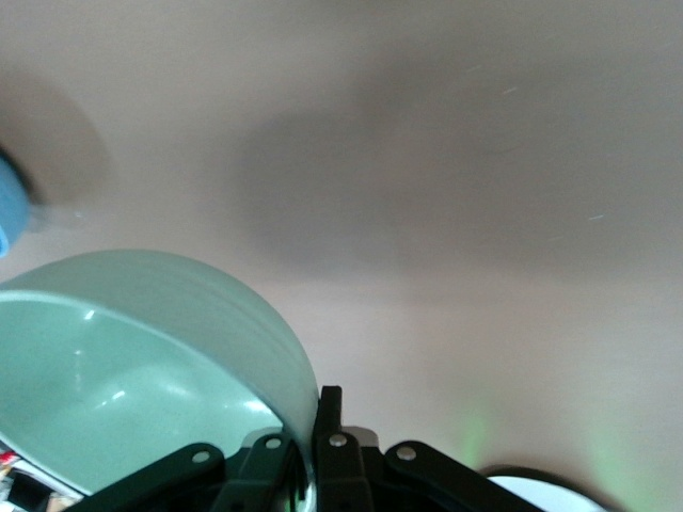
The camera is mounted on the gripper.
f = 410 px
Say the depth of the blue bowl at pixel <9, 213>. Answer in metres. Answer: Maybe 0.374 m.
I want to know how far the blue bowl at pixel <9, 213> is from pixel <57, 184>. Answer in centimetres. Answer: Approximately 4.7 cm.
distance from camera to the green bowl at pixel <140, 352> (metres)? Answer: Looks like 0.187 m.
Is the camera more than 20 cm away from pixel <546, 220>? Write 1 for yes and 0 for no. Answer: 1
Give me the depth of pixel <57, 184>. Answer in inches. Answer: Depth: 15.3 in.
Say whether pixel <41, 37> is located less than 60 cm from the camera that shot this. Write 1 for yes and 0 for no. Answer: 1
